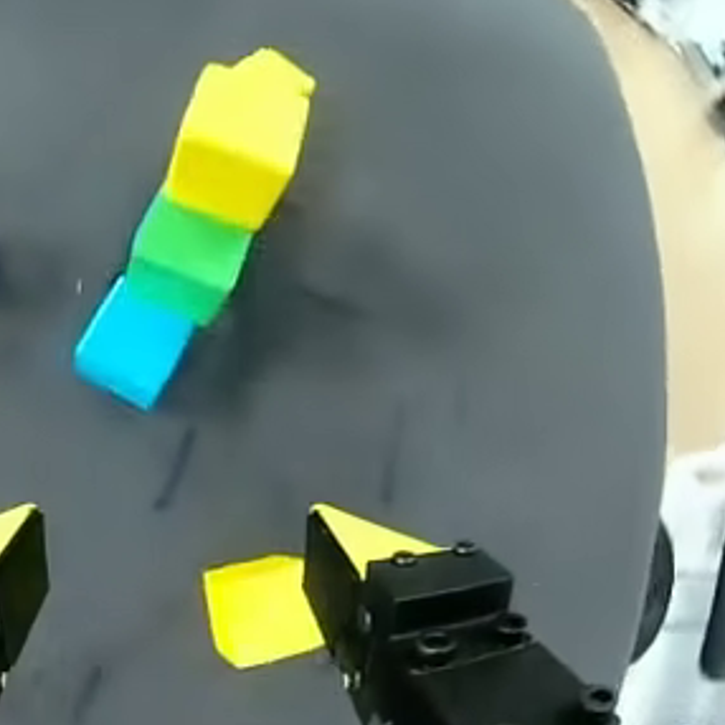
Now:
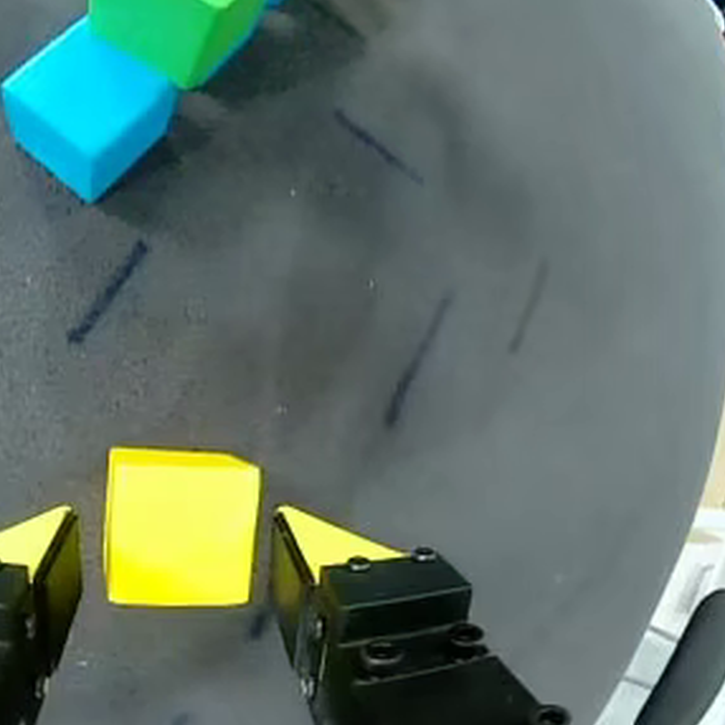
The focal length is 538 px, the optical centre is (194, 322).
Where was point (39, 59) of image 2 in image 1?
[96, 324]
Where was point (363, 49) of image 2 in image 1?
[308, 222]
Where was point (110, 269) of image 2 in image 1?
[173, 452]
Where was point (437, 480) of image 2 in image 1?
[434, 529]
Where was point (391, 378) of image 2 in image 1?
[382, 471]
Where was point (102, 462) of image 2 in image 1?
[198, 583]
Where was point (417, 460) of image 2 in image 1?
[415, 520]
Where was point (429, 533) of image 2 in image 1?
hidden
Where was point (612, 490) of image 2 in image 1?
[580, 491]
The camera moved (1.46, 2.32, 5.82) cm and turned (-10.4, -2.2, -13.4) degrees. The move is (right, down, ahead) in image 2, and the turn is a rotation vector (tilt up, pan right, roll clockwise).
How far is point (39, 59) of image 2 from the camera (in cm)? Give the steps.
Same point in image 1: (96, 324)
Lens distortion: too large to triangulate
Depth by eye ~ 10.7 cm
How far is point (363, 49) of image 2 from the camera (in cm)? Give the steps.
Same point in image 1: (308, 222)
Lens distortion: too large to triangulate
Depth by eye ~ 15.9 cm
